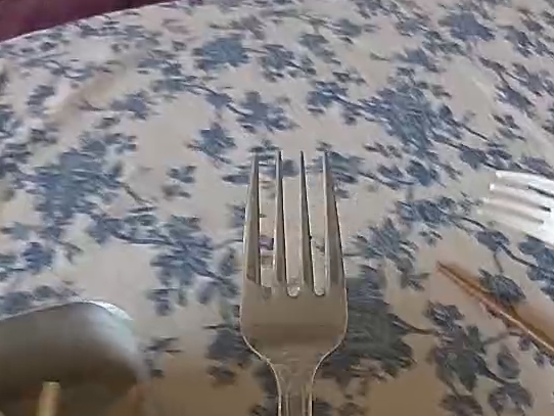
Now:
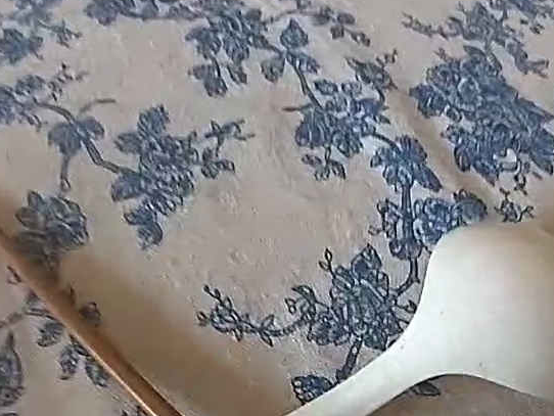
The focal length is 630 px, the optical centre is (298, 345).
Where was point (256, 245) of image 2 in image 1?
out of view
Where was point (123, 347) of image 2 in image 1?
out of view
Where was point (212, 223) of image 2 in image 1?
out of view
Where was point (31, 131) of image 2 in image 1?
[464, 233]
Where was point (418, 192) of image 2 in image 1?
out of view
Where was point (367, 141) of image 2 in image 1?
out of view
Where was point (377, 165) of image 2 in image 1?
out of view
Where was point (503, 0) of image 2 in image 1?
out of view
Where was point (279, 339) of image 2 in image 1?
out of view
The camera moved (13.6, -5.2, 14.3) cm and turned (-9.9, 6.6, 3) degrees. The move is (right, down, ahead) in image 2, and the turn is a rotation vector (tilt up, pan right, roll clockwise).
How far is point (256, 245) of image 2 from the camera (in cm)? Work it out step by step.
In image 1: out of view, so can't triangulate
Estimated depth ≈ 16.9 cm
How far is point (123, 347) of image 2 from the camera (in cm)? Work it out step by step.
In image 1: out of view, so can't triangulate
Estimated depth ≈ 15.1 cm
